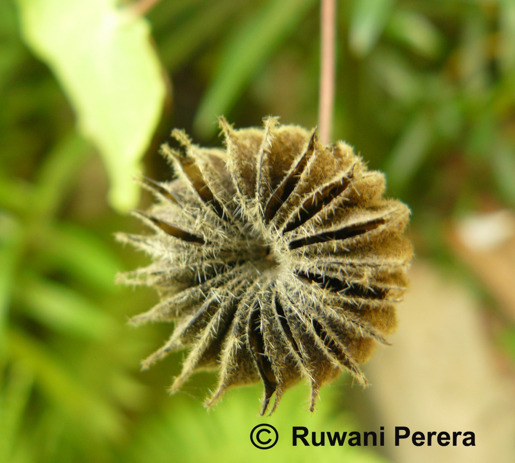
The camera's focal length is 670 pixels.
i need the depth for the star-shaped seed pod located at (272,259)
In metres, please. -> ~0.05 m
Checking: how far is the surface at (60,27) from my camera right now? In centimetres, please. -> ~6 cm
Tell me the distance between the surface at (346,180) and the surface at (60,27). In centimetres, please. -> ~3 cm
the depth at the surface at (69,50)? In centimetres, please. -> ~6 cm
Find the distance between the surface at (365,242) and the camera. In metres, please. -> ~0.05 m
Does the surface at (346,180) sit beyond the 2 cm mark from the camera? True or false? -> true
